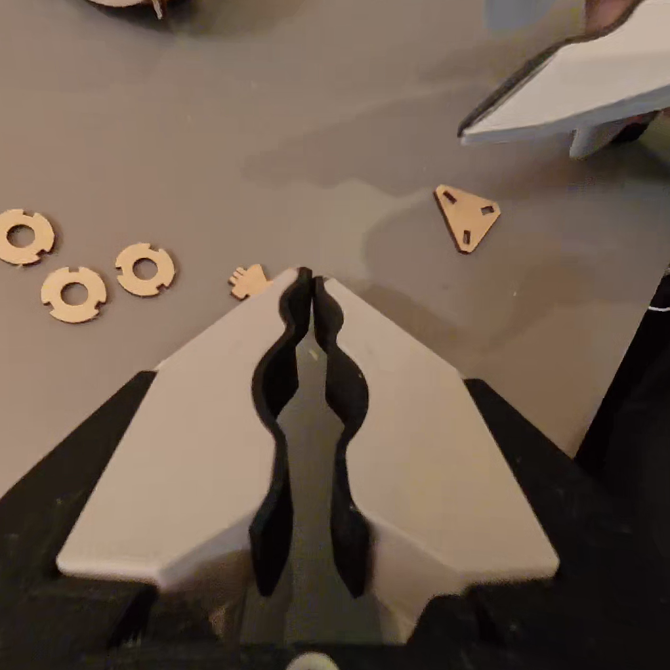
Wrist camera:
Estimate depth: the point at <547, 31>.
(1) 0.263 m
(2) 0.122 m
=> (1) 0.263 m
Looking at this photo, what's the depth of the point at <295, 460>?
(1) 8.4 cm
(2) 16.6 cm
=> (2) 16.6 cm
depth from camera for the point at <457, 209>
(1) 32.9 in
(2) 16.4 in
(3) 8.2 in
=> (3) 8.2 in
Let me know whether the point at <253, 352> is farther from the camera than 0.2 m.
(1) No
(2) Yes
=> (1) No
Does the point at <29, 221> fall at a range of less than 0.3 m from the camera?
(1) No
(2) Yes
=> (2) Yes
